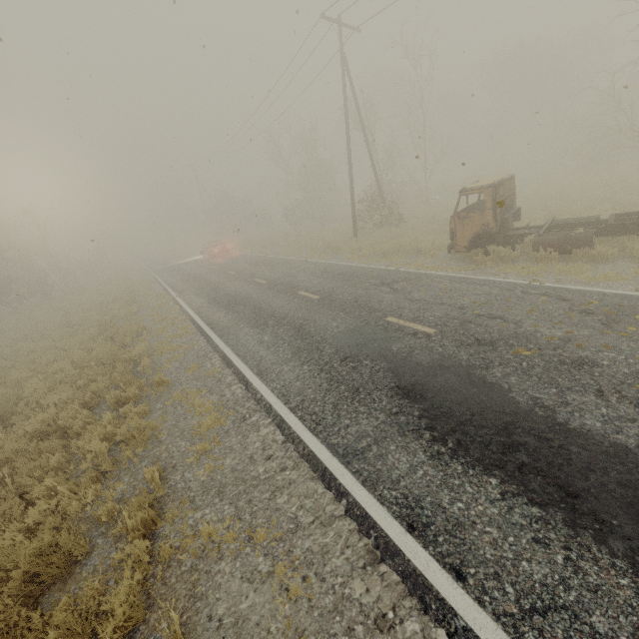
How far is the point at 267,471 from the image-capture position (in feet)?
16.0

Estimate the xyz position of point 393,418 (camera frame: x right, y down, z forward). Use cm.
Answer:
(115, 153, 493)

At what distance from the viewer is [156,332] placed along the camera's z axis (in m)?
12.9

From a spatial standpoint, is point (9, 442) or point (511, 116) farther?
point (511, 116)

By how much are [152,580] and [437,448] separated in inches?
150

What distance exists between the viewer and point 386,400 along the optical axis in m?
5.35

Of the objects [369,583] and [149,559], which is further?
[149,559]

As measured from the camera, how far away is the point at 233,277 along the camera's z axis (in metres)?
18.6

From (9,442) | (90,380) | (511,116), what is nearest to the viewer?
(9,442)

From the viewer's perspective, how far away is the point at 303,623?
9.98 feet

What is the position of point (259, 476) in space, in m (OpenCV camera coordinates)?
(-0.91, 2.37, 4.82)

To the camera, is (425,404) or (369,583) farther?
(425,404)

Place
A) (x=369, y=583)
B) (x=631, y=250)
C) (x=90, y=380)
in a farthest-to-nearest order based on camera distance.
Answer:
(x=90, y=380) > (x=631, y=250) > (x=369, y=583)

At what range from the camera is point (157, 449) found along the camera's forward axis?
19.7ft

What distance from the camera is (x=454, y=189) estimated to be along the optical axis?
3073cm

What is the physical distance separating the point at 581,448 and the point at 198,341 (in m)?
10.1

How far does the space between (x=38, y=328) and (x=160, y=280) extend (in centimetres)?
882

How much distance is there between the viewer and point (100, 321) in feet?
55.3

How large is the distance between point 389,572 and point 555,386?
136 inches

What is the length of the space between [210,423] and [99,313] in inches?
611

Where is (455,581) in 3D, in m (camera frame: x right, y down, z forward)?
(1.25, 2.40, 2.92)

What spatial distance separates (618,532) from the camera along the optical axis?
2.90 meters

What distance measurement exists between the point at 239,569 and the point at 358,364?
12.8ft
